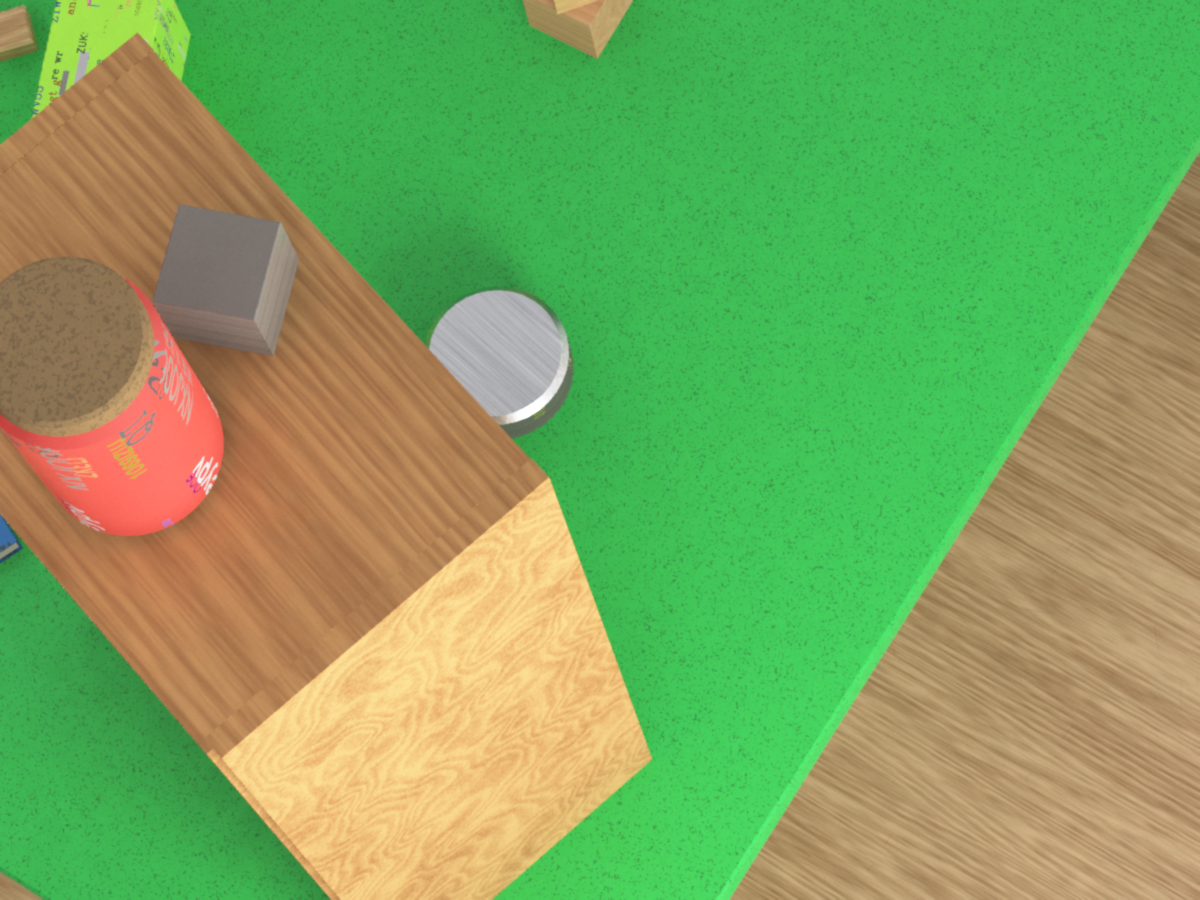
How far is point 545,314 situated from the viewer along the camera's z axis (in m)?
2.14

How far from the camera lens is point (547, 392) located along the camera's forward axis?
2130 millimetres

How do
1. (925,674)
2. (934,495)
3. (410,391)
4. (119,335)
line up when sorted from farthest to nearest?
(925,674)
(934,495)
(410,391)
(119,335)

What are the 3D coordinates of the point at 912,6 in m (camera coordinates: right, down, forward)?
(0.187, -0.265, 2.219)

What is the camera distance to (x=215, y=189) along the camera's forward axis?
1651 millimetres

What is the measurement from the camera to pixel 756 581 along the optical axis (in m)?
2.12

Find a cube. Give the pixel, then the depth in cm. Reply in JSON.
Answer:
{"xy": [226, 279], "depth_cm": 158.7}

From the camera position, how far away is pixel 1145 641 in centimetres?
301.3

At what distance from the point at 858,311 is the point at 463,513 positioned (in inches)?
24.27

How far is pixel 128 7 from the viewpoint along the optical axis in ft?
7.17

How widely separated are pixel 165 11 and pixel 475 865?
556 millimetres

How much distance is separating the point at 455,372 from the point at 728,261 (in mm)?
177

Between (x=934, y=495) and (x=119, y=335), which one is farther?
(x=934, y=495)

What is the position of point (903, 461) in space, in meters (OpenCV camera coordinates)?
(0.174, 0.007, 2.132)

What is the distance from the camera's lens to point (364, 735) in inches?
66.33

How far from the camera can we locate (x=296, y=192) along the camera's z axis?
7.286ft

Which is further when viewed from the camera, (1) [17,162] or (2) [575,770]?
(2) [575,770]

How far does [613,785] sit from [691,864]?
62 millimetres
